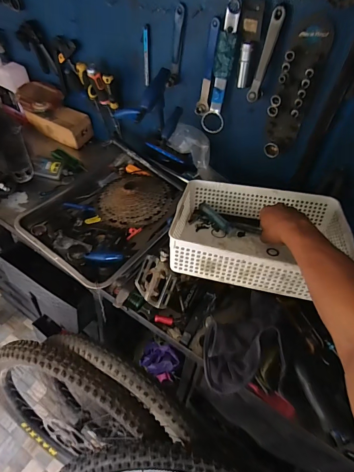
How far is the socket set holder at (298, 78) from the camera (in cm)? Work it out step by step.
Endpoints: (320, 14), (270, 157)
Actual size: about 29.5 cm
Size in the image = sqrt((320 - 270)^2 + (157 - 14)^2) = 151 px
Focal length: about 320 px
Depth = focal length * actual size / size in the image = 320 * 29.5 / 151 = 62.5 cm
